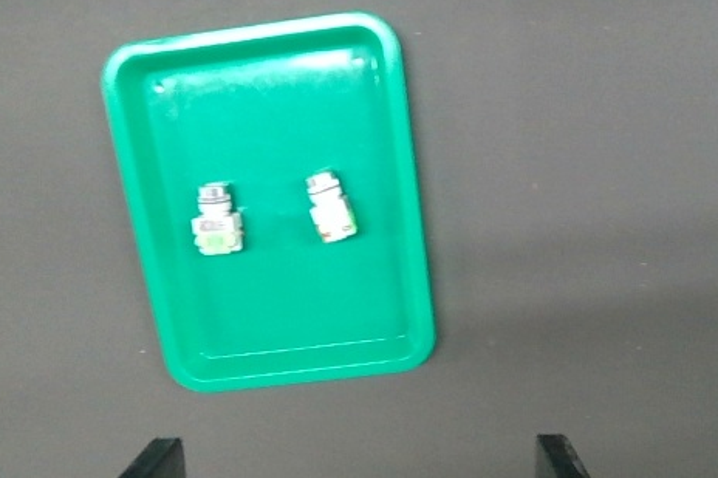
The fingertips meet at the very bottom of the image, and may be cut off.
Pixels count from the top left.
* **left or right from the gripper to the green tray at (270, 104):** Left
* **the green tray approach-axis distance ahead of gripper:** 403 mm
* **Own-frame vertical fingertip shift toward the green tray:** Up
